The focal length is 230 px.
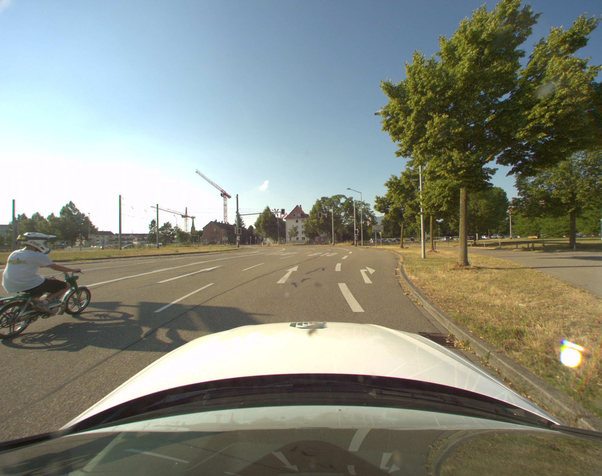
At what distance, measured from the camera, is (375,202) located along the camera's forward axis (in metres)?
29.6

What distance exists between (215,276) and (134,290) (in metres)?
2.97

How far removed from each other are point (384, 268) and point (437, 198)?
4.53 m

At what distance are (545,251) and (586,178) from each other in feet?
16.5

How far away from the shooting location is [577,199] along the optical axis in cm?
1436

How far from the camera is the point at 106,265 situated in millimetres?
13693

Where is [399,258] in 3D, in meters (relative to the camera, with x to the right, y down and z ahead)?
(6.91, 1.55, 16.50)

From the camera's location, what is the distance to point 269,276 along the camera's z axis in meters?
9.26

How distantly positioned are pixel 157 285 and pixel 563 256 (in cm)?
1963

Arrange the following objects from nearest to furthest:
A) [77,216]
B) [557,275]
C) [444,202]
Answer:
[557,275] < [444,202] < [77,216]

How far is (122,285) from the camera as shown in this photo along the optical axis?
7.68 meters

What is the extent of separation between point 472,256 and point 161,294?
17.5 metres

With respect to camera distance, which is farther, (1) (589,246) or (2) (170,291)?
(1) (589,246)

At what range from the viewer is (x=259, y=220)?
6768cm

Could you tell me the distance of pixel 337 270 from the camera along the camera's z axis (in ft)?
35.0

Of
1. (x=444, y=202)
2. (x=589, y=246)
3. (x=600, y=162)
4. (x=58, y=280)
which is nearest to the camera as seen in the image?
(x=58, y=280)

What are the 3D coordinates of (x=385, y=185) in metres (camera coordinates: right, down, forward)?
(7.24, -4.52, 20.21)

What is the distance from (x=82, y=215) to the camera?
68285 mm

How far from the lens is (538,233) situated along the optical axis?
50.6 meters

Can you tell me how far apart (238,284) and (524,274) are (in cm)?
1010

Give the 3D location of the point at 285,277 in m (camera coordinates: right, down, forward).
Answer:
(-0.77, 1.60, 8.96)

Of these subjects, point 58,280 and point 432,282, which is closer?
point 58,280

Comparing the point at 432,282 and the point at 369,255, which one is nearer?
the point at 432,282
